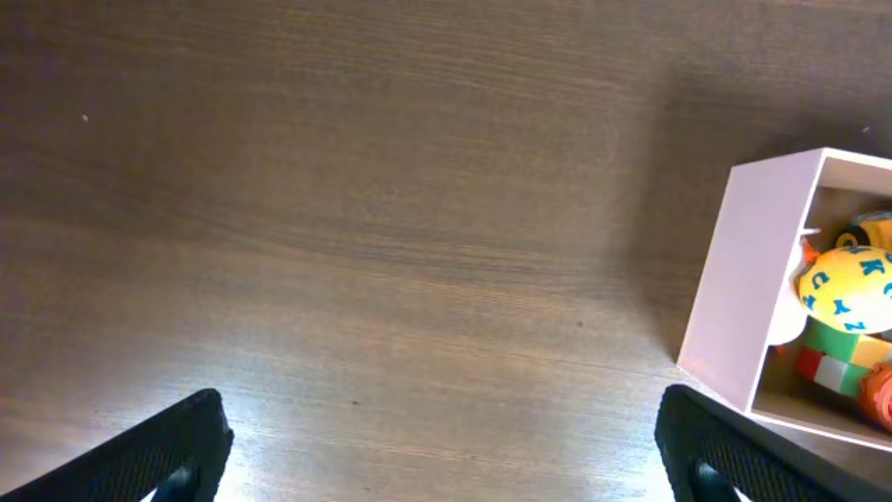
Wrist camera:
How far must the jaws travel forward to reach the level of the container at pixel (x=737, y=292), in inches?
=> Approximately 8.8 inches
What is the remaining forward travel for the fingers to reach the yellow ball at pixel (x=848, y=290), in inches?
=> Approximately 7.9 inches
Sideways adjustment for the container at pixel (x=737, y=292), in inches?
=> 8.7 inches to the right
Sideways adjustment for the yellow ball at pixel (x=848, y=290), in inches?
=> 11.1 inches to the right
